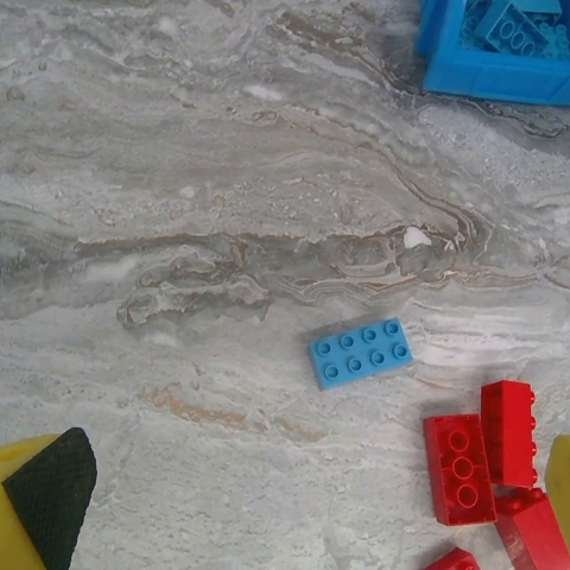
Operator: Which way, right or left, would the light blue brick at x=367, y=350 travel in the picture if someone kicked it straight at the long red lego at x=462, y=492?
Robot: right
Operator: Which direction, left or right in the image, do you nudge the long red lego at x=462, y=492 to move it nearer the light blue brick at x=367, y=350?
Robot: left
